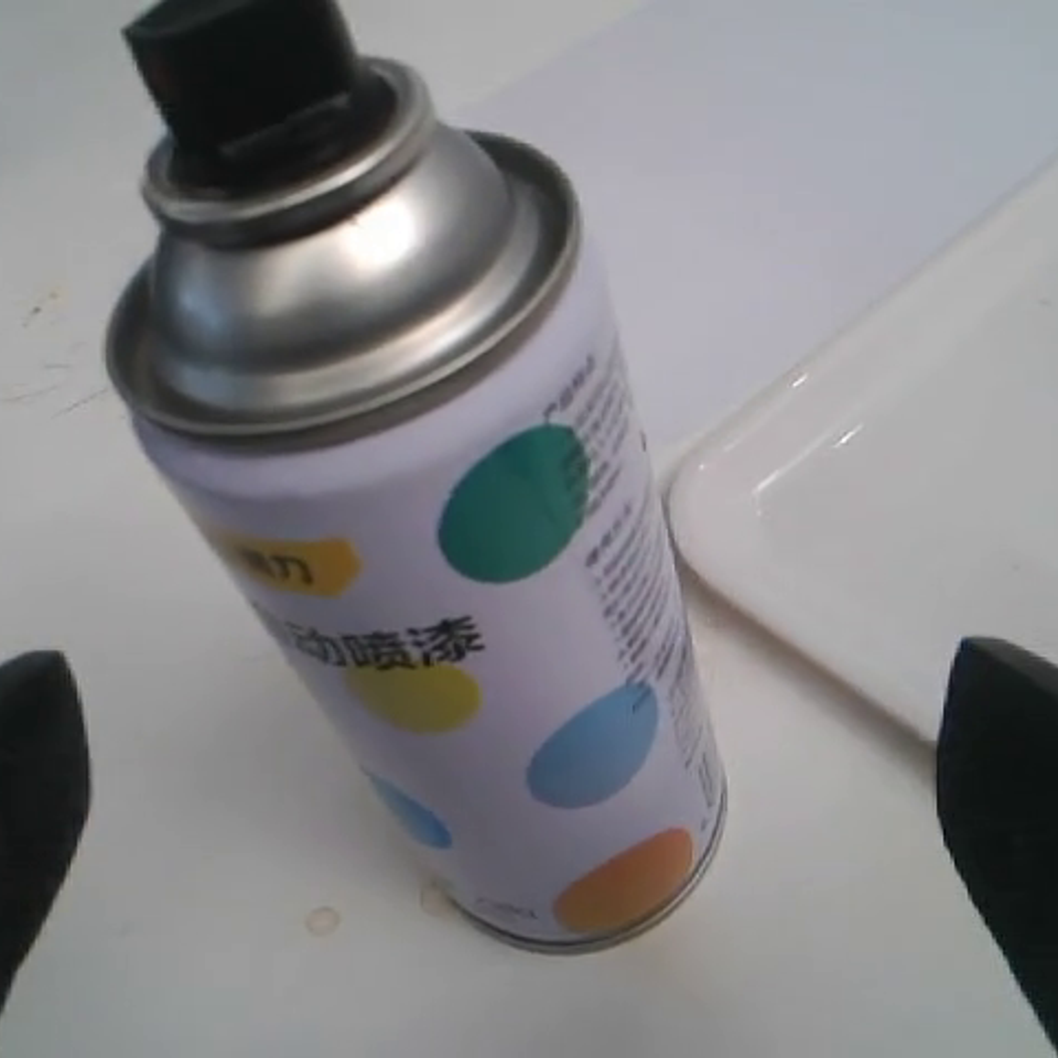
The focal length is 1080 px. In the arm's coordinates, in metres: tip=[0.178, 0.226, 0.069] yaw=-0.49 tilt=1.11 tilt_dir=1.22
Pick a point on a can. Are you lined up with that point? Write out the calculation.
Can: pixel (450, 596)
Spot straight below the gripper: (629, 1038)
Gap right in the picture ≈ -0.005 m
Gap up in the picture ≈ 0.019 m
Picture right, in the arm's axes = (cos(yaw), sin(yaw)) = (cos(-0.49), sin(-0.49)) = (0.882, -0.471)
Picture up, in the arm's axes = (-sin(yaw), cos(yaw)) = (0.471, 0.882)
Move = gap right × picture right + gap up × picture up = -0.005 × (0.882, -0.471) + 0.019 × (0.471, 0.882) = (0.005, 0.019) m
New position = tip + move = (0.178, 0.226) + (0.005, 0.019) = (0.183, 0.245) m
Length of the move = √(0.005² + 0.019²) = 0.01965 m
Lined up (within 0.02 m)? 0.01965 < 0.02, so yes
